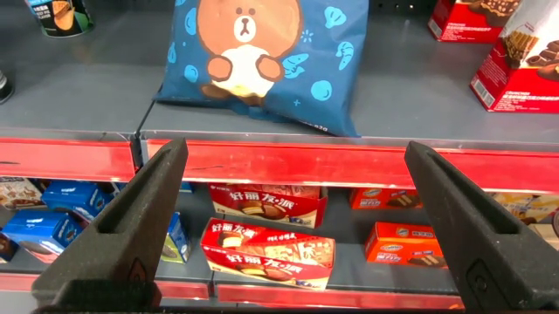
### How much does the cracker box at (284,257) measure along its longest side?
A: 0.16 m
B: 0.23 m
B

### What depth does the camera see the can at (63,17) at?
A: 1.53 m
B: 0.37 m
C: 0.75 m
B

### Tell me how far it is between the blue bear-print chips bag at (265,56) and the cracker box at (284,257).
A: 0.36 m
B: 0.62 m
A

